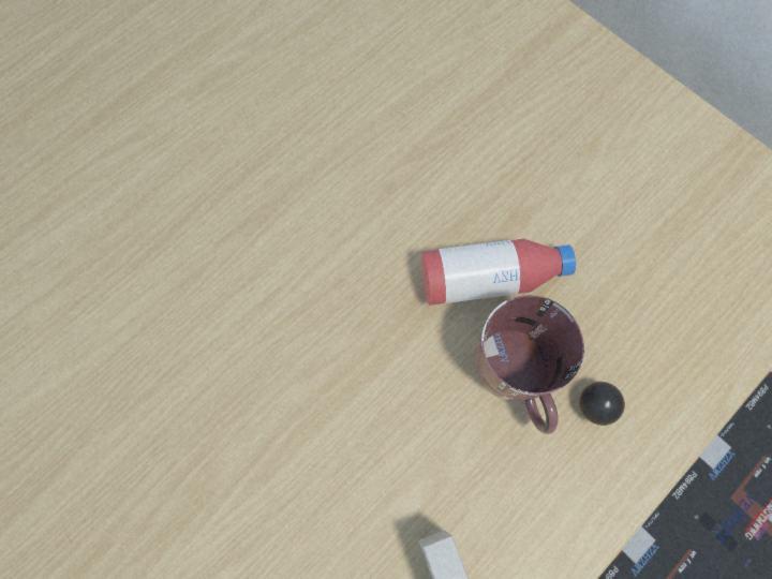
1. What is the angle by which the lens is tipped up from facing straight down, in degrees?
~19°
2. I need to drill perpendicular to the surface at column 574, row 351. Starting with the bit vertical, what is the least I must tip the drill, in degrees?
~87°
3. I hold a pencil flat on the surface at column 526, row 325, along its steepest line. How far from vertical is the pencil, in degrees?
~6°
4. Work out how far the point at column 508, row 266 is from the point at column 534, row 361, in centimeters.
~10 cm
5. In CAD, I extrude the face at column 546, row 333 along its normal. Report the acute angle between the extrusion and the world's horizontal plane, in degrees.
~6°
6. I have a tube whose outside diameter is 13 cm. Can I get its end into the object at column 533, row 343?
no
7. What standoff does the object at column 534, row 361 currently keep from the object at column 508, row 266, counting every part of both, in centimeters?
~3 cm
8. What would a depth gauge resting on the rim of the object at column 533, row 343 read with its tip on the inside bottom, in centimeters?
~9 cm
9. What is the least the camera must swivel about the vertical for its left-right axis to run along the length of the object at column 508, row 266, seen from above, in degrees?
~8°
